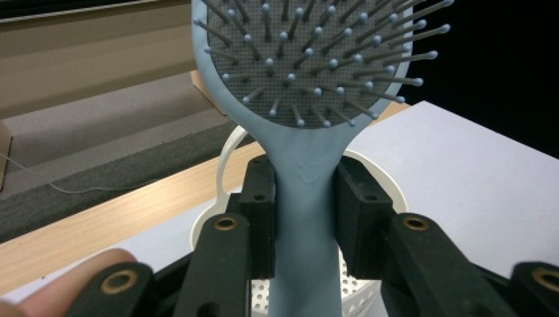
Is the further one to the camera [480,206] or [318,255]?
[480,206]

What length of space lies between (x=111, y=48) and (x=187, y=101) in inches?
30.44

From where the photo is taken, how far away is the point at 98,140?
173.1 cm

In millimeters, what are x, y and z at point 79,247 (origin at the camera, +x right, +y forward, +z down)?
(-237, 337, 105)

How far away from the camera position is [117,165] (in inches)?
60.83

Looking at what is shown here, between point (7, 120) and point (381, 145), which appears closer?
point (381, 145)

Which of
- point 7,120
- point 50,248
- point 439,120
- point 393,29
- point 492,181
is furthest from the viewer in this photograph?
point 7,120

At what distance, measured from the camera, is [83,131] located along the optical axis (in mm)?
1811

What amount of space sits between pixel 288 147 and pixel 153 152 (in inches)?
67.03

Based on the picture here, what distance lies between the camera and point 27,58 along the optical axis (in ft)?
3.924

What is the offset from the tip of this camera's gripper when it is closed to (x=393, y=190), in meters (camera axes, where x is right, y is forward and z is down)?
(0.084, 0.120, 0.019)

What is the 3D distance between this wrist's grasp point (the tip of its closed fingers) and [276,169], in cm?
2.4

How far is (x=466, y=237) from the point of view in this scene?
309 millimetres

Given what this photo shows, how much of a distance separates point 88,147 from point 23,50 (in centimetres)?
63.0

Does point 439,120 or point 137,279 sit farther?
point 439,120

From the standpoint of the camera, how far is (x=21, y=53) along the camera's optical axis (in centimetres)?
117.9

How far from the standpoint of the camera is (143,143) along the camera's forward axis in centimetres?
170.0

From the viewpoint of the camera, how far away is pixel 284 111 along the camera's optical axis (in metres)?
0.086

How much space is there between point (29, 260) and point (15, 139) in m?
1.975

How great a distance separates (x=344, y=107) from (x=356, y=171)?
2.1cm

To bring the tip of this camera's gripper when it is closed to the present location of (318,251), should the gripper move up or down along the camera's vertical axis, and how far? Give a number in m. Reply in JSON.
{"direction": "down", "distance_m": 0.023}

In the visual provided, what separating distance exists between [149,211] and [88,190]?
1.281 metres

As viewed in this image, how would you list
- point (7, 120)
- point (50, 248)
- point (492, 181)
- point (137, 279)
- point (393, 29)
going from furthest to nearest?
1. point (7, 120)
2. point (492, 181)
3. point (50, 248)
4. point (393, 29)
5. point (137, 279)

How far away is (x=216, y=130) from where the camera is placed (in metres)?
1.799

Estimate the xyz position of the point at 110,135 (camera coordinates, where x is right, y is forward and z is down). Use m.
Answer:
(-1.055, 1.771, -0.147)

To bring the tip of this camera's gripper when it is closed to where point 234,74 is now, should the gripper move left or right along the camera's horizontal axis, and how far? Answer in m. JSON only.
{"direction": "left", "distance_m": 0.023}

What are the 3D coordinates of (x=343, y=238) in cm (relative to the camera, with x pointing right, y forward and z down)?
(2.0, 8.8, 2.4)
